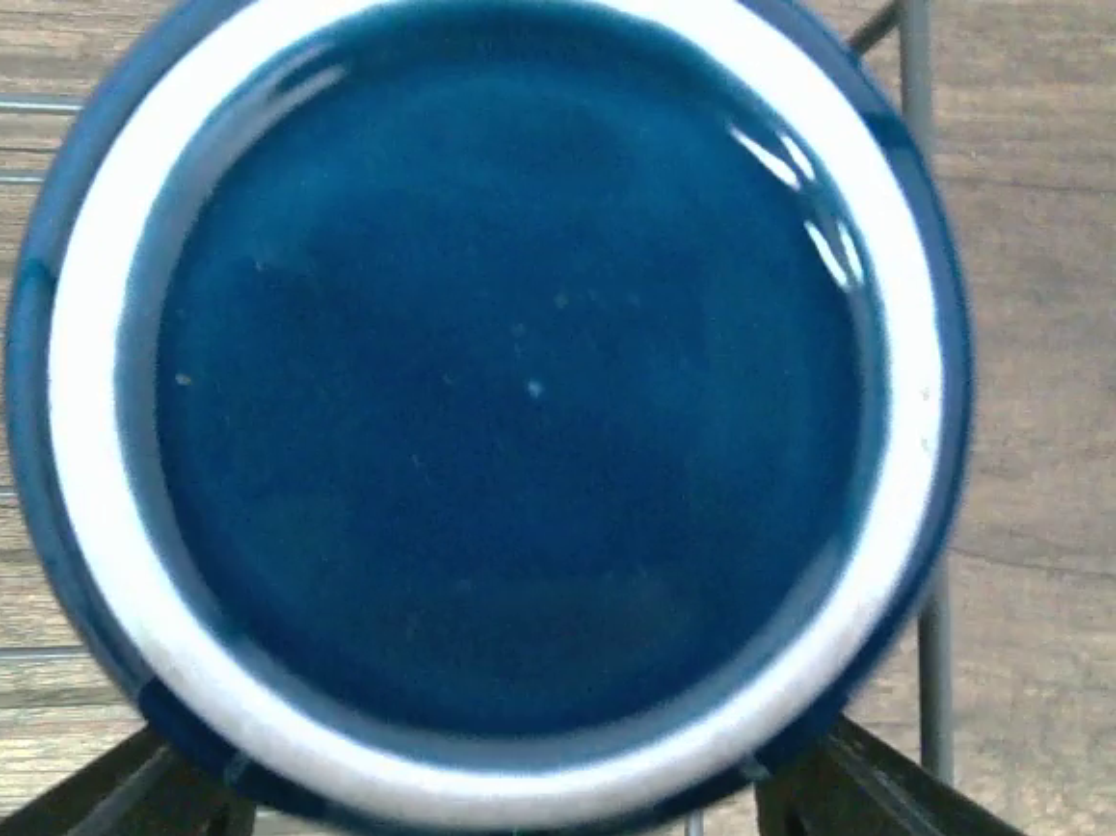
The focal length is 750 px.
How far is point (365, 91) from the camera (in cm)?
6.1
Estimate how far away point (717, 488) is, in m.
0.062
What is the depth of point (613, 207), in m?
0.063
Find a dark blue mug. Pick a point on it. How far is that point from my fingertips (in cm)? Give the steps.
Where the fingertips would meet: at (508, 733), depth ≈ 9.5 cm
Dark blue mug: at (500, 386), depth ≈ 6.3 cm
Ahead = object depth − fingertip depth = 6.3 − 9.5 = -3.2 cm
Right of the fingertips ≈ -0.1 cm
Down from the fingertips ≈ -4.1 cm
Distance = √(ahead² + right² + down²) = √((-3.2)² + (-0.1)² + (-4.1)²) = 5.2 cm
